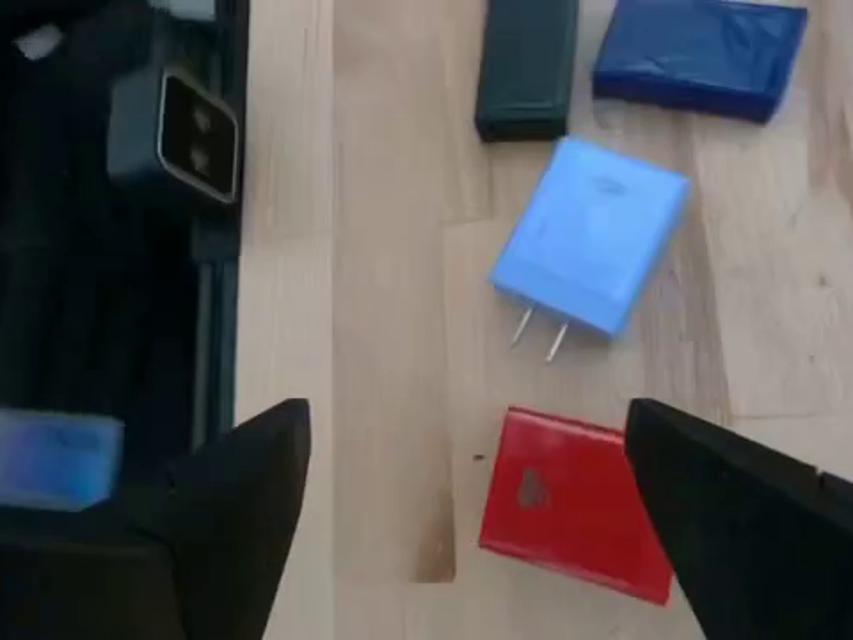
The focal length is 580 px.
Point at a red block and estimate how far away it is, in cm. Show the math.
Location: (573, 512)
Edge pixels: (569, 574), (607, 426)
Apparent size = √((607 - 569)² + (574 - 426)²) = 153 px
Actual size ≈ 4.4 cm
Depth = focal length · actual size / apparent size = 580 · 4.4 / 153 = 16.7 cm
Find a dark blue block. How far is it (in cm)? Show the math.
Location: (702, 56)
Edge pixels: (605, 36), (791, 67)
Apparent size = √((791 - 605)² + (67 - 36)²) = 189 px
Actual size ≈ 6.0 cm
Depth = focal length · actual size / apparent size = 580 · 6.0 / 189 = 18.4 cm
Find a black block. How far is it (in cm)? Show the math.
Location: (525, 63)
Edge pixels: (480, 65), (573, 75)
Apparent size = √((573 - 480)² + (75 - 65)²) = 94 px
Actual size ≈ 3.5 cm
Depth = focal length · actual size / apparent size = 580 · 3.5 / 94 = 21.6 cm
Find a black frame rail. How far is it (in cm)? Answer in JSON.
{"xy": [223, 267], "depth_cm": 25.6}
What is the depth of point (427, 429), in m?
0.214
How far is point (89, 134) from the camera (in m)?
0.300
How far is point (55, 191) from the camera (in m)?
0.302
